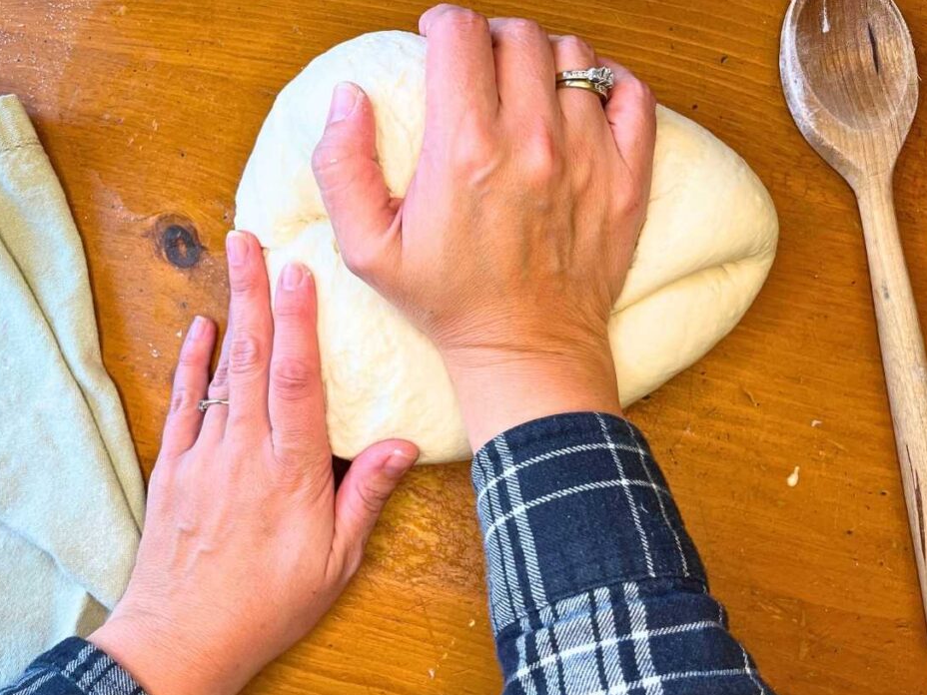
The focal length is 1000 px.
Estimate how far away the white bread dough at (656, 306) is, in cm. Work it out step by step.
Opposite edges: (235, 225), (779, 225)
True size ≈ 22.0 cm
Size in the image = 779 − 235 = 544 px
Distance = focal length × true size ÷ size in the image = 1000 × 22.0 ÷ 544 = 40.4 cm
